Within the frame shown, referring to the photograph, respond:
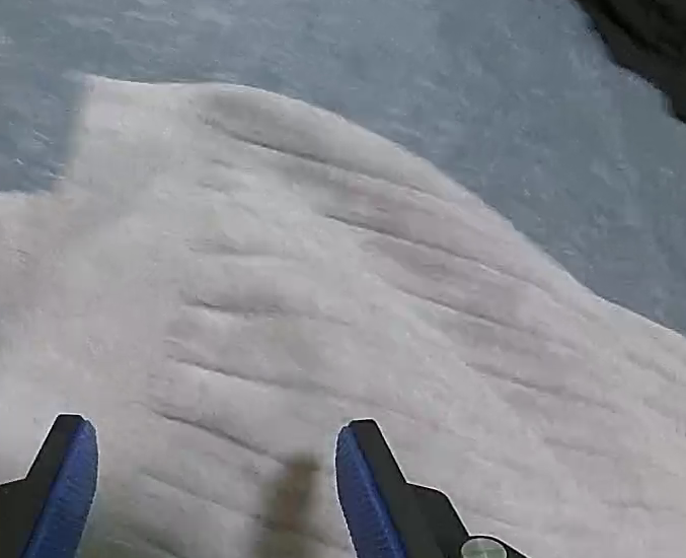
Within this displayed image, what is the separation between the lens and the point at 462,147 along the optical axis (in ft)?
1.135

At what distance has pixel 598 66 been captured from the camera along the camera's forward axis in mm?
586

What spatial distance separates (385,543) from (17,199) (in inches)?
5.42

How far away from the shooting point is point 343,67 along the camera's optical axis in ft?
1.070

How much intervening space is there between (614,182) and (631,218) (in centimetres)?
3.3

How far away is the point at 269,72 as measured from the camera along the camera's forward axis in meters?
0.293

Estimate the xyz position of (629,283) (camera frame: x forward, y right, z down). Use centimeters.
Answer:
(38.2, 19.3, 0.4)

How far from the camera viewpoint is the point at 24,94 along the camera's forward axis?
21.0 cm

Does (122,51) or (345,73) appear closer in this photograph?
(122,51)

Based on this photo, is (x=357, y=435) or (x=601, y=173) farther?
(x=601, y=173)

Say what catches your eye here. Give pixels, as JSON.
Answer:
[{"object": "grey garment", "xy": [415, 345]}]

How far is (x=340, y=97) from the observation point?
1.018ft

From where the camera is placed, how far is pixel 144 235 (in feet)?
0.539

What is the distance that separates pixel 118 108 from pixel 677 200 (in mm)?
511

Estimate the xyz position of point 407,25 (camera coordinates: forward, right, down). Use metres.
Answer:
(0.391, 0.048, -0.167)

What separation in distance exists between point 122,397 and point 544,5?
1.979ft

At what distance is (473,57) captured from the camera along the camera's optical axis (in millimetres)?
417

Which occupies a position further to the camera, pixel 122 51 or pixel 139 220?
pixel 122 51
